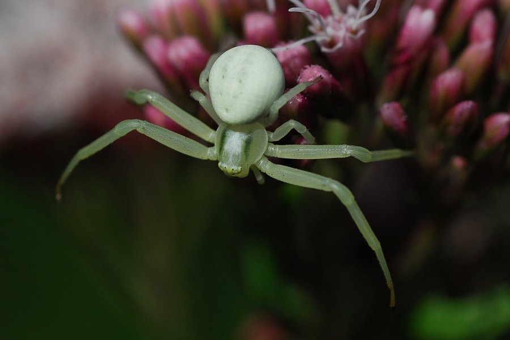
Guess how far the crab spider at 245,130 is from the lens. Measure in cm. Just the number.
6.0

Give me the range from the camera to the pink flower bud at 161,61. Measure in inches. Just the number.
2.7

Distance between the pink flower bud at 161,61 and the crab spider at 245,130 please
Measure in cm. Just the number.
1.2

